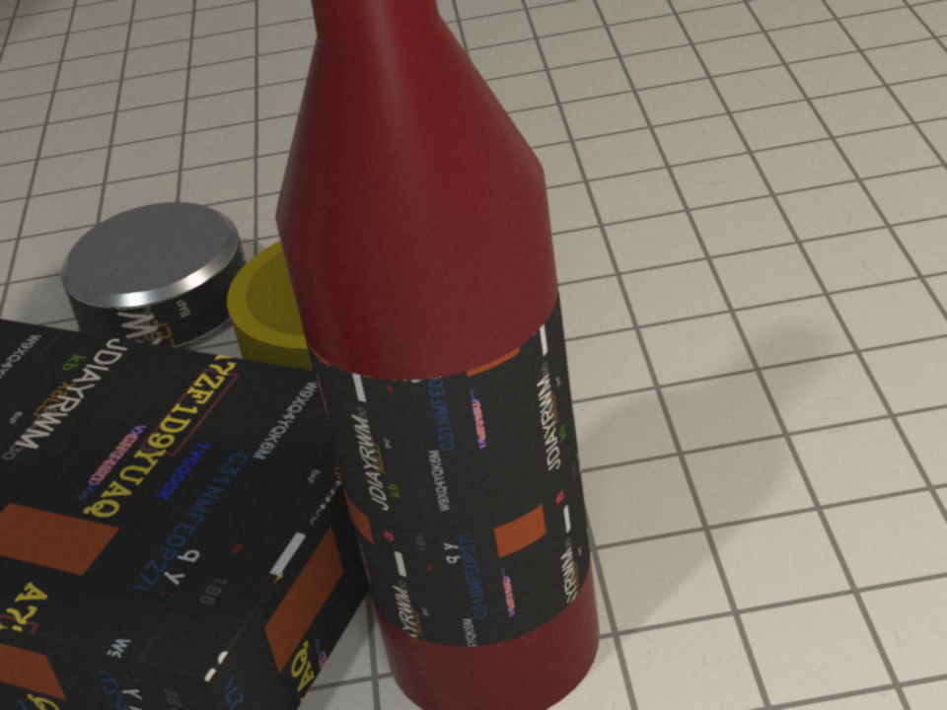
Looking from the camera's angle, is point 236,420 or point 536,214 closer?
point 536,214

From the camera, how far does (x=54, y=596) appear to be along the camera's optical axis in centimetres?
48.9

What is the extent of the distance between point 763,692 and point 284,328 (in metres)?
0.285

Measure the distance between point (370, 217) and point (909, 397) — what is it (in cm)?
30.0

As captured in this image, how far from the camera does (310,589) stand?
0.506m

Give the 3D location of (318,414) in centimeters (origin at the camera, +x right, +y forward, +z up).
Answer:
(-5.7, 54.6, -2.2)

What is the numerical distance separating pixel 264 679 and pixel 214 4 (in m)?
0.625

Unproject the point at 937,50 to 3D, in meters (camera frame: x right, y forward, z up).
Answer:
(0.256, 0.815, 0.168)

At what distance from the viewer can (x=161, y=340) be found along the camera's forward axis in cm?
67.9

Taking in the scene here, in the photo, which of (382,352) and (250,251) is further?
(250,251)

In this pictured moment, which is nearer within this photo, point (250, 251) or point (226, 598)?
point (226, 598)

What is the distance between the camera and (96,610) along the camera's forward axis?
0.481 meters

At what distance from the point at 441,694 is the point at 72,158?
1.573ft

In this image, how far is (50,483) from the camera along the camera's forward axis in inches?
21.07

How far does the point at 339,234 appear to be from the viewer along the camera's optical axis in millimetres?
383

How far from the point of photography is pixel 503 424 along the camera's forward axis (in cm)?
41.9

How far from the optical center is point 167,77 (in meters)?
0.918
